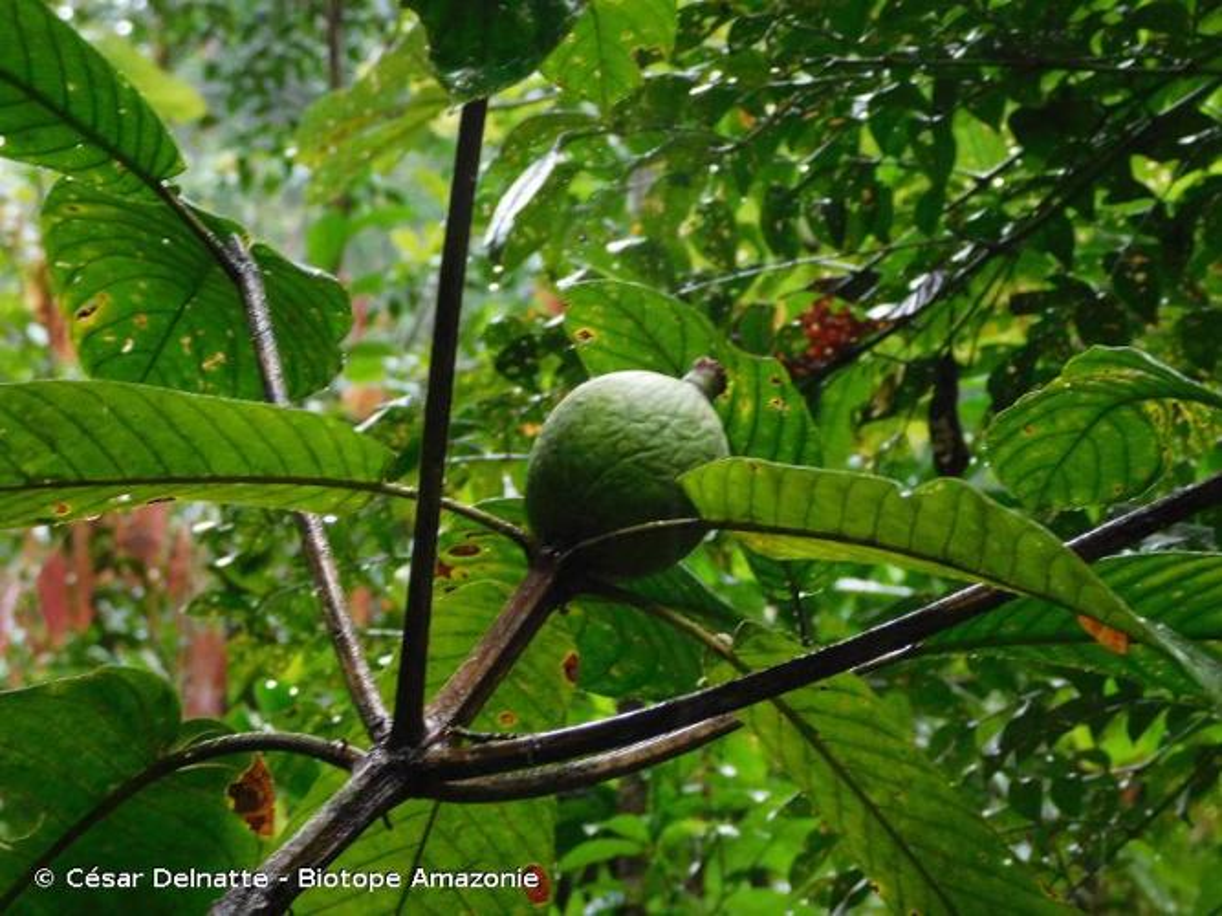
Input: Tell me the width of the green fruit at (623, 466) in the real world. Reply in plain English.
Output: I'd estimate 0.054 m.
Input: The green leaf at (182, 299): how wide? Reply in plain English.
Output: Maybe 0.065 m.
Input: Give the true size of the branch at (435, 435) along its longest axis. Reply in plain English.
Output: About 0.165 m, I think.
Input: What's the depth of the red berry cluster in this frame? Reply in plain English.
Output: Roughly 0.882 m.
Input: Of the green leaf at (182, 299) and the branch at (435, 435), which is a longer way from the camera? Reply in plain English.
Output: The green leaf is the farther one.
